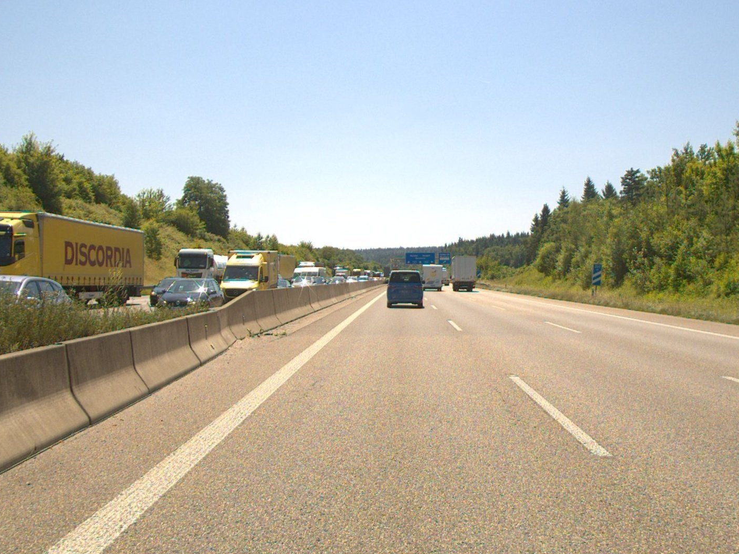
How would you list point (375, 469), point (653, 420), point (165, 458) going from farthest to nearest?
point (653, 420), point (165, 458), point (375, 469)

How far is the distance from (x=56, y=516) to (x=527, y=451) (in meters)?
3.95

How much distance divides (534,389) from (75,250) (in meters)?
31.9

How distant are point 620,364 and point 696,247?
3859 cm

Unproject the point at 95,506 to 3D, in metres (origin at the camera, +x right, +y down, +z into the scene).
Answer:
(-1.81, 1.45, 5.71)

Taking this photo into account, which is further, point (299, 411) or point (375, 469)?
point (299, 411)

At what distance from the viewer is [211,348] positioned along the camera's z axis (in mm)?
15935

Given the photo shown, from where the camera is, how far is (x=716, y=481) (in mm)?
6270

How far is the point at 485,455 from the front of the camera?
7.24m

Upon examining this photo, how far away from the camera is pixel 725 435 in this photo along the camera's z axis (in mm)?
8111

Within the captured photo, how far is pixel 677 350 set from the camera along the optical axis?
688 inches

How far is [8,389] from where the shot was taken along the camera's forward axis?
728cm

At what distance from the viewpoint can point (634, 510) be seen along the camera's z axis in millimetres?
5468

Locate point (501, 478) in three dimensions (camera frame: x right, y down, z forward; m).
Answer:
(1.01, 1.47, 6.43)

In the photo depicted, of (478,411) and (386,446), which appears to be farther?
(478,411)

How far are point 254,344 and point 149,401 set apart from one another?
837cm

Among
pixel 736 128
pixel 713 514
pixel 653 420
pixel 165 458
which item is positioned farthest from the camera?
pixel 736 128

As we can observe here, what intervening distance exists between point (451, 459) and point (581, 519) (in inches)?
76.6

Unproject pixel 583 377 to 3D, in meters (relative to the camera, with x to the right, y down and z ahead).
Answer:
(3.31, 1.48, 12.90)

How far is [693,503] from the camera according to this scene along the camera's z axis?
5.77m

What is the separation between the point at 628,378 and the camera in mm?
12727

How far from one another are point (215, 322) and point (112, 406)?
7861 millimetres

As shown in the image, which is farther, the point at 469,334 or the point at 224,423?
the point at 469,334
